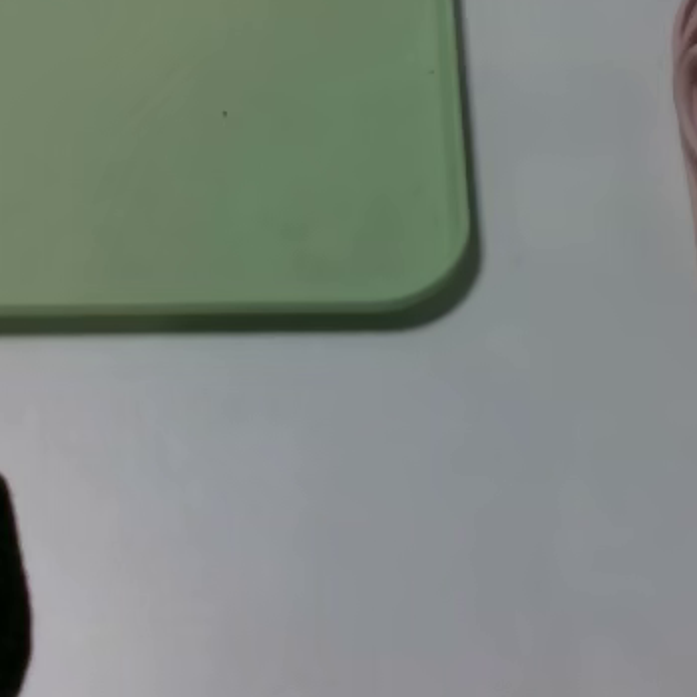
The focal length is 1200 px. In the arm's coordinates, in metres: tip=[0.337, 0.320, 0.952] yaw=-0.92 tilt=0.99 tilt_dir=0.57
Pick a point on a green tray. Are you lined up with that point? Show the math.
Green tray: at (144, 80)
Going straight down, the gripper lands: below the picture
Offset right in the picture: about -0.097 m
Offset up in the picture: about 0.262 m
Picture right, in the arm's axes = (cos(yaw), sin(yaw)) = (cos(-0.92), sin(-0.92)) = (0.606, -0.796)
Picture up, in the arm's axes = (-sin(yaw), cos(yaw)) = (0.796, 0.606)
Move = offset right * picture right + offset up * picture up = -0.097 * (0.606, -0.796) + 0.262 * (0.796, 0.606) = (0.150, 0.236) m
Target = tip + move = (0.337, 0.320) + (0.150, 0.236) = (0.487, 0.556) m
Length of the move = sqrt(0.150^2 + 0.236^2) = 0.280 m
Lined up (within 0.02 m)? 0.280 >= 0.02, so no
